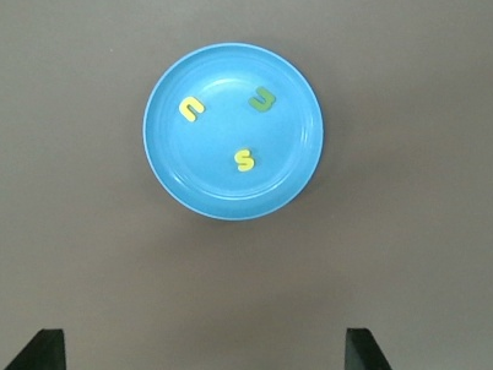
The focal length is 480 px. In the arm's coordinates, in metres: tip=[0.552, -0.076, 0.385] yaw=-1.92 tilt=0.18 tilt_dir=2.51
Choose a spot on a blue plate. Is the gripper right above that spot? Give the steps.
Blue plate: at (172, 167)
Going straight down, the gripper lands at: (244, 125)
Gap right in the picture ≈ -0.082 m
Gap up in the picture ≈ -0.045 m
Picture right, in the arm's axes = (cos(yaw), sin(yaw)) = (cos(-1.92), sin(-1.92)) = (-0.342, -0.940)
Picture up, in the arm's axes = (-sin(yaw), cos(yaw)) = (0.940, -0.342)
Move = gap right × picture right + gap up × picture up = -0.082 × (-0.342, -0.940) + (-0.045) × (0.940, -0.342) = (-0.014, 0.092) m
Goal = tip + move = (0.552, -0.076) + (-0.014, 0.092) = (0.538, 0.016) m
Length of the move = √((-0.014)² + 0.092²) = 0.093 m
Lined up (within 0.02 m)? 0.093 ≥ 0.02, so no
